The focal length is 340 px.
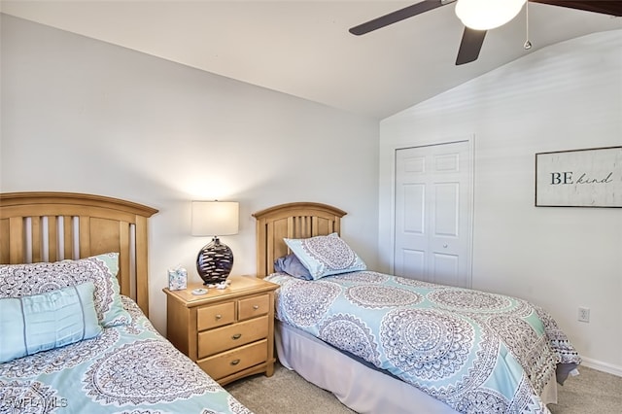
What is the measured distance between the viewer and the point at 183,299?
2.27 metres

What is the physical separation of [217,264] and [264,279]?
53 cm

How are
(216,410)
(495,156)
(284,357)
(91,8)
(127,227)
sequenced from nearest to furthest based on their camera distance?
1. (216,410)
2. (91,8)
3. (127,227)
4. (284,357)
5. (495,156)

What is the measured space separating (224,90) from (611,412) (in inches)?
142

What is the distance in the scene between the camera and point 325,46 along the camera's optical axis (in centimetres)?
259

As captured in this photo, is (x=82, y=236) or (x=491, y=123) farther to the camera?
(x=491, y=123)

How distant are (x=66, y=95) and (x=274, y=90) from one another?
1.63 meters

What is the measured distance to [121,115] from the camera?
2.33m

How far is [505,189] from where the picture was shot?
3.32 meters

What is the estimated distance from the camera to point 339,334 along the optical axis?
226 cm

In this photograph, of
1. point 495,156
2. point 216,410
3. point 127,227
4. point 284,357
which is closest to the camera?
point 216,410

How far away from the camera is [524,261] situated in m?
3.22

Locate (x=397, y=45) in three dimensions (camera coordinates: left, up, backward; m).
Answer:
(-0.68, 1.28, -2.72)

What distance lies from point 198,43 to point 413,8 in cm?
147

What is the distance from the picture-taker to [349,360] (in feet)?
7.46

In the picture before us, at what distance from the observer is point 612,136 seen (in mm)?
2766

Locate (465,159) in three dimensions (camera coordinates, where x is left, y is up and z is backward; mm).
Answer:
(-1611, 493, -3586)

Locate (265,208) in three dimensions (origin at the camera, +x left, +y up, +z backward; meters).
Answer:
(0.42, -0.01, -3.16)

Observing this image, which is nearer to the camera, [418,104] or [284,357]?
[284,357]

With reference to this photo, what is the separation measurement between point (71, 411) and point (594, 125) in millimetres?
3820

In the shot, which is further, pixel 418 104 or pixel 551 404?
pixel 418 104

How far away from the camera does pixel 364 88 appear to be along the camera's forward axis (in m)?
3.39

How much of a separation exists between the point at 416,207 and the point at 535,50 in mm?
1860
